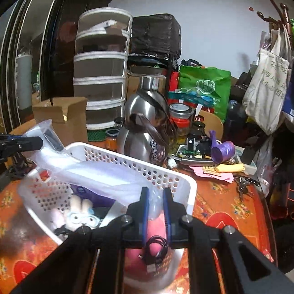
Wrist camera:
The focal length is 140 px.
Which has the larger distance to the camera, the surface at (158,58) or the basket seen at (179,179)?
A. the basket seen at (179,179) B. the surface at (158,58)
B. the surface at (158,58)
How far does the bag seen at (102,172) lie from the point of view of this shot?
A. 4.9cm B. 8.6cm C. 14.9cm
C. 14.9cm
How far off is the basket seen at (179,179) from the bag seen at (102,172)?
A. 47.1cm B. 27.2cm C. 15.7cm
C. 15.7cm
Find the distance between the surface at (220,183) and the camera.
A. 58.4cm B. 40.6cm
B. 40.6cm
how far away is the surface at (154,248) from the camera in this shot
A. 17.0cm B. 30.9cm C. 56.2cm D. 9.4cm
A. 17.0cm
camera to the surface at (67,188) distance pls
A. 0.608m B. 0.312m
B. 0.312m
